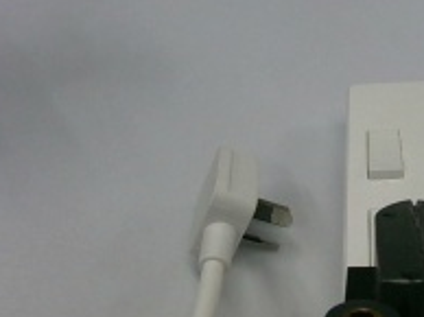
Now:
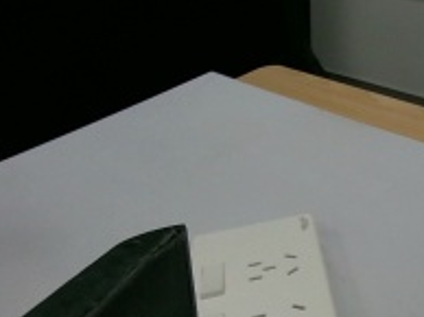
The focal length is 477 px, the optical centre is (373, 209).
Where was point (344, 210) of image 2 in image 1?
out of view
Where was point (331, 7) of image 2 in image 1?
out of view
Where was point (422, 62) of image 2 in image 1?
out of view
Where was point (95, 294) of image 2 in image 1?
on the gripper
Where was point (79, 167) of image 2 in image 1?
out of view
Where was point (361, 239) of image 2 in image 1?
out of view
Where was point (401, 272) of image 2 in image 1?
out of view
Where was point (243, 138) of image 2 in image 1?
out of view
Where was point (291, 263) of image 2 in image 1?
out of view
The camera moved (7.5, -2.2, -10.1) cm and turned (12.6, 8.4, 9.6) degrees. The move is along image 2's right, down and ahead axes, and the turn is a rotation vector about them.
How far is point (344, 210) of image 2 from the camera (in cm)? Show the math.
Match in image 1: out of view, so can't triangulate
Estimated depth ≈ 37.9 cm
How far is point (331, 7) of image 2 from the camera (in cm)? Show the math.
Match in image 1: out of view, so can't triangulate
Estimated depth ≈ 169.5 cm
